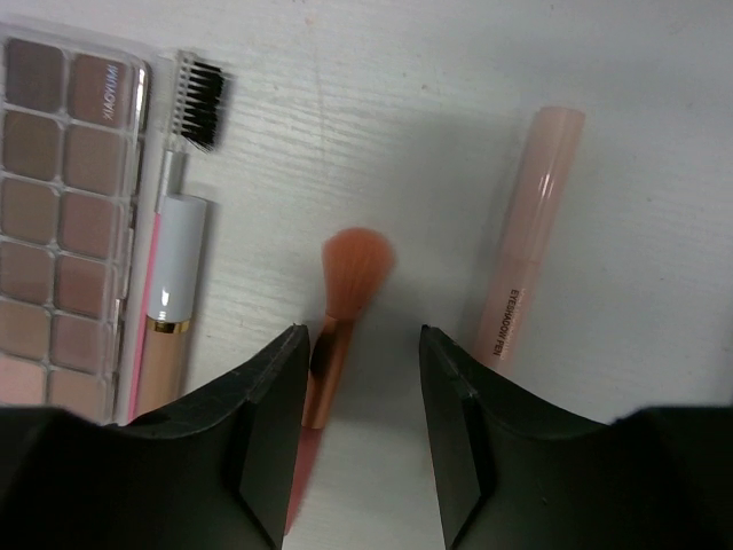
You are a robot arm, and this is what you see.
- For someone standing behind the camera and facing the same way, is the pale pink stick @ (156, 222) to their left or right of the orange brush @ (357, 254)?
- left
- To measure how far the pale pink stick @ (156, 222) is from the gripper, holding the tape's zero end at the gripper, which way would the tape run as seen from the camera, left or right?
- left
